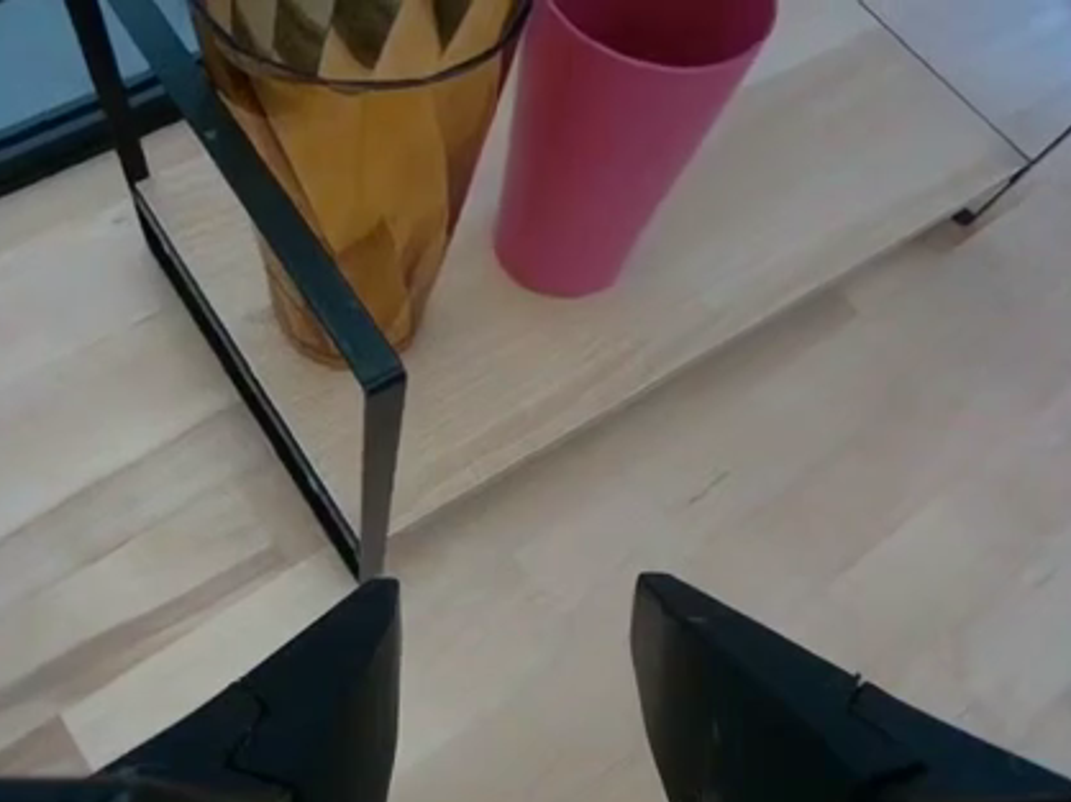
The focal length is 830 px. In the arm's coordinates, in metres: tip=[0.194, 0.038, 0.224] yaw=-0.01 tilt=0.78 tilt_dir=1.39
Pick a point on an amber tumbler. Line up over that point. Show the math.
Amber tumbler: pixel (354, 80)
Where the gripper would land: (351, 765)
Gap right in the image: about -0.020 m
Gap up in the image: about 0.133 m
Image right, in the arm's axes = (cos(yaw), sin(yaw)) = (cos(-0.01), sin(-0.01)) = (1.000, -0.010)
Image up, in the arm's axes = (-sin(yaw), cos(yaw)) = (0.010, 1.000)
Move = gap right * image right + gap up * image up = -0.020 * (1.000, -0.010) + 0.133 * (0.010, 1.000) = (-0.019, 0.133) m
Target = tip + move = (0.194, 0.038) + (-0.019, 0.133) = (0.175, 0.171) m
Length of the move = sqrt((-0.019)^2 + 0.133^2) = 0.134 m
Lined up before moving (within 0.02 m)? 0.134 >= 0.02, so no
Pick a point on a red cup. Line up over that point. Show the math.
Red cup: pixel (634, 65)
Where the gripper would land: (351, 765)
Gap right in the image: about 0.063 m
Gap up in the image: about 0.184 m
Image right, in the arm's axes = (cos(yaw), sin(yaw)) = (cos(-0.01), sin(-0.01)) = (1.000, -0.010)
Image up, in the arm's axes = (-sin(yaw), cos(yaw)) = (0.010, 1.000)
Move = gap right * image right + gap up * image up = 0.063 * (1.000, -0.010) + 0.184 * (0.010, 1.000) = (0.065, 0.183) m
Target = tip + move = (0.194, 0.038) + (0.065, 0.183) = (0.259, 0.221) m
Length of the move = sqrt(0.065^2 + 0.183^2) = 0.194 m
Lined up before moving (within 0.02 m)? 0.194 >= 0.02, so no
